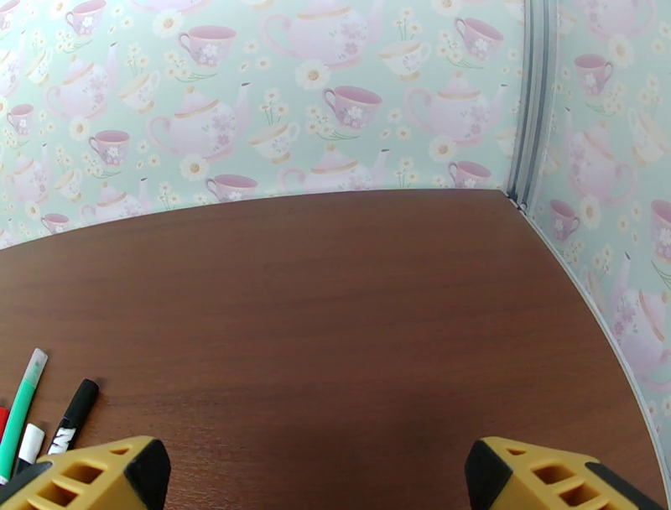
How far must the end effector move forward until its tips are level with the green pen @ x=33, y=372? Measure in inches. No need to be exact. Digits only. 4
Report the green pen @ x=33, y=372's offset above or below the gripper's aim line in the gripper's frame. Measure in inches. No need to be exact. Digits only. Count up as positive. -3
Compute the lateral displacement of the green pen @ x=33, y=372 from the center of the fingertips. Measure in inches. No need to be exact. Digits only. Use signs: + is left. 10
